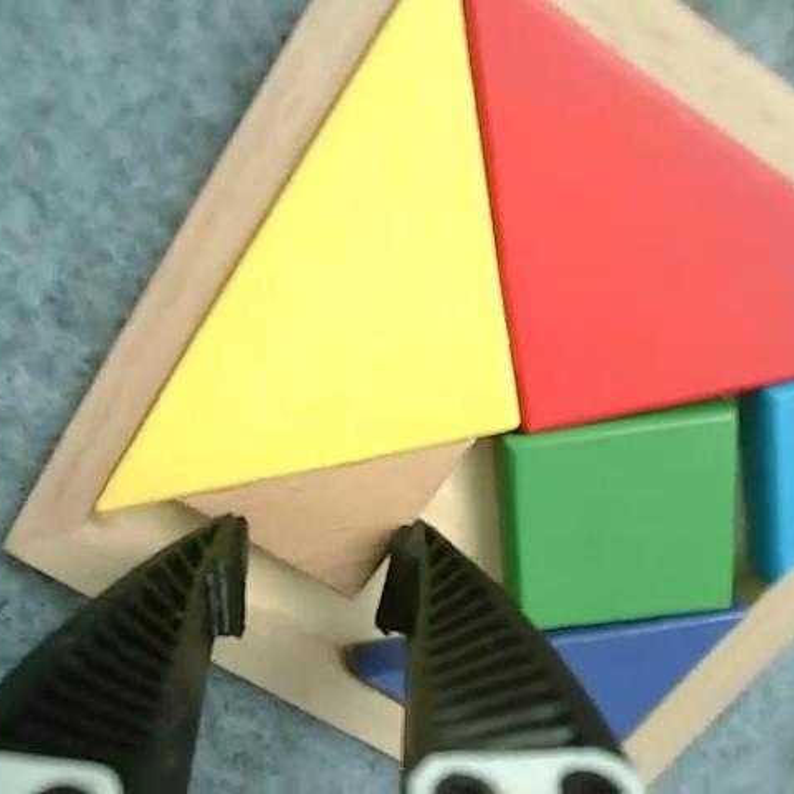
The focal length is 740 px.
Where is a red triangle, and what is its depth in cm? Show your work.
Pixel: (662, 255)
Endpoints: (495, 216), (780, 175)
Size in the image = sqrt((780 - 495)^2 + (216 - 175)^2) = 288 px
Physical size ≈ 3.8 cm
Depth = focal length * physical size / size in the image = 740 * 3.8 / 288 = 9.8 cm
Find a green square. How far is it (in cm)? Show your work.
Pixel: (617, 508)
Endpoints: (504, 530), (733, 503)
Size in the image = sqrt((733 - 504)^2 + (530 - 503)^2) = 231 px
Physical size ≈ 3.4 cm
Depth = focal length * physical size / size in the image = 740 * 3.4 / 231 = 10.9 cm
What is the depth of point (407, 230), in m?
0.10
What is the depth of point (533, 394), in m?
0.11
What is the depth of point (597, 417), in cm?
11.1
